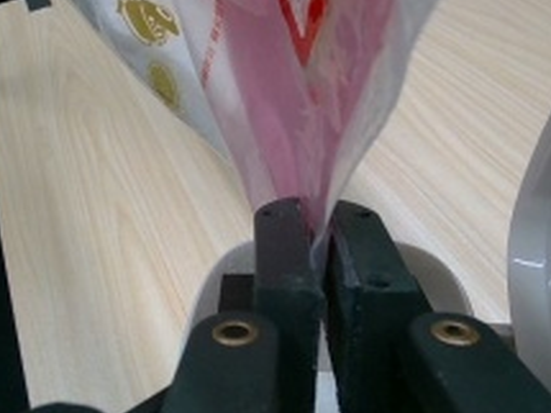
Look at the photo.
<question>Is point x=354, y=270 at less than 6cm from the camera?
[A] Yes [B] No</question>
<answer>B</answer>
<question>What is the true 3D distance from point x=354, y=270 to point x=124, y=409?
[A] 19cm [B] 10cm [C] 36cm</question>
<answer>A</answer>
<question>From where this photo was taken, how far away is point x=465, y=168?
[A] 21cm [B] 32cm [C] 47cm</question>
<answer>B</answer>
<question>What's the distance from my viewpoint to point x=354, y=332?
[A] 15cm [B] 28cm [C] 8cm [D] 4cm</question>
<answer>C</answer>
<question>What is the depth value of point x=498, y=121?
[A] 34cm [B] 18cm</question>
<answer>A</answer>
